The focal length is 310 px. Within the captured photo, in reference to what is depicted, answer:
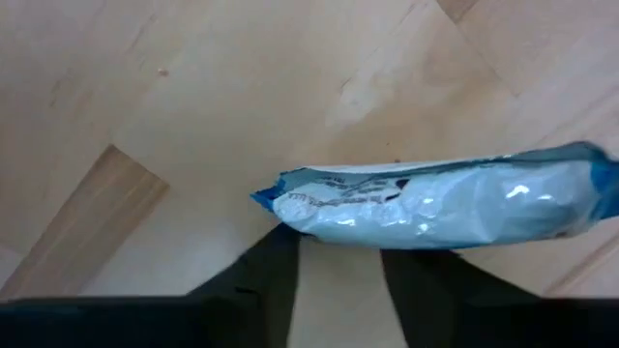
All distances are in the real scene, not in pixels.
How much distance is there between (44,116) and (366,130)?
0.10m

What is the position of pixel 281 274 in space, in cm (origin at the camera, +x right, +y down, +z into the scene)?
(-0.7, 2.2, 7.3)

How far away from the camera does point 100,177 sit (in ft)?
0.33

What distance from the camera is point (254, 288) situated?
0.06 metres

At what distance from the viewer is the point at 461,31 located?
0.309 ft

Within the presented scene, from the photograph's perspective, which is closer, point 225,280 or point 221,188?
point 225,280

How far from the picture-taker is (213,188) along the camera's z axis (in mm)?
104

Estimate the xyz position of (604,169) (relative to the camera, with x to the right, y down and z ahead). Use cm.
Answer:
(5.7, -0.1, 6.0)

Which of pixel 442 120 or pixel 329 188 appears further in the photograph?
pixel 442 120

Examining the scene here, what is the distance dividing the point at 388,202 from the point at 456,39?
6.0 cm

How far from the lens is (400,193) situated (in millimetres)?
71

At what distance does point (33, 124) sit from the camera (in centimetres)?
9.3

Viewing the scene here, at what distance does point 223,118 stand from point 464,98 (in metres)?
0.08

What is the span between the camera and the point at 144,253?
4.31 inches

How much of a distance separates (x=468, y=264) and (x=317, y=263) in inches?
2.25

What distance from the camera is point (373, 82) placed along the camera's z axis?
97 mm

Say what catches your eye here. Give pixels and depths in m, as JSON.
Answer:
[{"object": "table", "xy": [193, 115], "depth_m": 0.096}, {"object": "blue-and-white bar", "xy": [436, 202], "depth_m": 0.068}]
